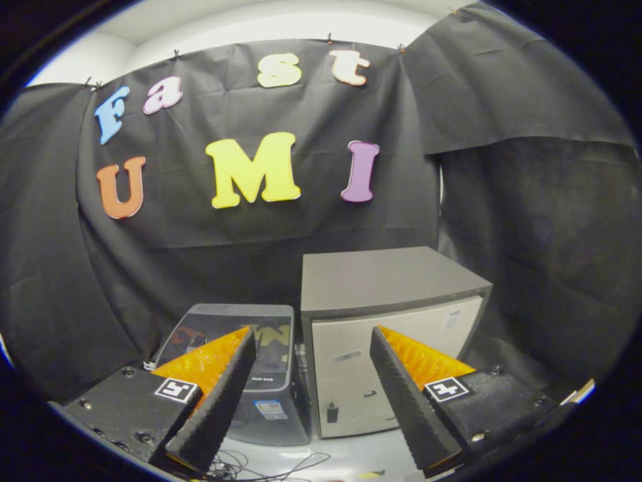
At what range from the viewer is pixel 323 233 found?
0.469 m

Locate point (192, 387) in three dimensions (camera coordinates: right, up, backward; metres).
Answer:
(-0.051, -0.068, -0.064)

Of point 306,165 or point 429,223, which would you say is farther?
point 429,223

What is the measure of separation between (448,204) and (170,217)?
649 millimetres

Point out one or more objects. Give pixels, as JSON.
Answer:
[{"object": "pale floor", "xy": [352, 454]}, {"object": "taller pale cabinet", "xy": [348, 372]}, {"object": "washer", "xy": [273, 361]}]

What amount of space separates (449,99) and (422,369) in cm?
61.7

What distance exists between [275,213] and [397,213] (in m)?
0.259

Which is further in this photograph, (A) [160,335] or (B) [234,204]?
(A) [160,335]

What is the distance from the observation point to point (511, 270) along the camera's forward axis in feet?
1.660

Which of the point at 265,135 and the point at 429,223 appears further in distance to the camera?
the point at 429,223

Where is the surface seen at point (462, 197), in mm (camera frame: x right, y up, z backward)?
(359, 125, -499)

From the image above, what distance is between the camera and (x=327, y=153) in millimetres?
426

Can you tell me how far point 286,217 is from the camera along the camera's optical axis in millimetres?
447

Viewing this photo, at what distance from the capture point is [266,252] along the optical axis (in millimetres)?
467

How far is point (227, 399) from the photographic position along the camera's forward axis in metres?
0.075

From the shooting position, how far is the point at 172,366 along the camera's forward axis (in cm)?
8.0

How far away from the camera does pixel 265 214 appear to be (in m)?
0.439

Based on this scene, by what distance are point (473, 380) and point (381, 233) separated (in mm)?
442
